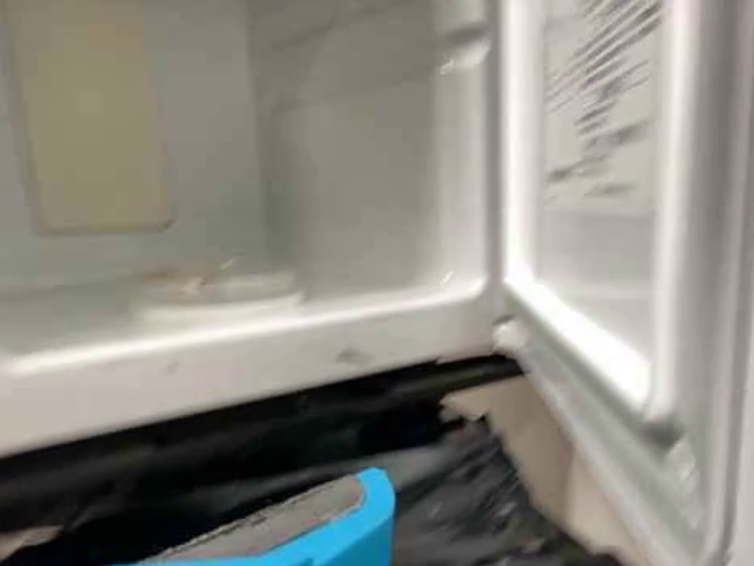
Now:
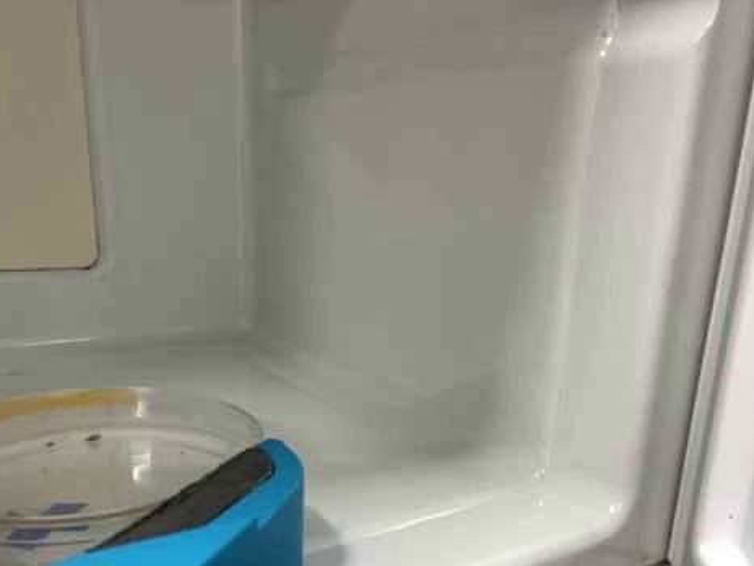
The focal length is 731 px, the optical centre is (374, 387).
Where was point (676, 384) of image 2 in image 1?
[498, 218]
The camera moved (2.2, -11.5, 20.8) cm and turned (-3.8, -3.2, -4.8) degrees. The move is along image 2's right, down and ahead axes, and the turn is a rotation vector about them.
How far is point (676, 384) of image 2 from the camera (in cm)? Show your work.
Same point in image 1: (498, 218)
Lens distortion: small
Corrected for the turn = (498, 218) rotated by (3.8, 3.2, 4.8) degrees = (559, 177)
Disparity in y = 177 - 384 = -207 px
Pixels from centre = 177 - 387 = -210 px
Depth = (focal length * move down - pixels from centre * move ahead) / disparity = (731 * (-11.5) - (-210) * 20.8) / (-207) = (-8406.5 - (-4368)) / (-207) = -4038.5 / (-207) = 19.5 cm
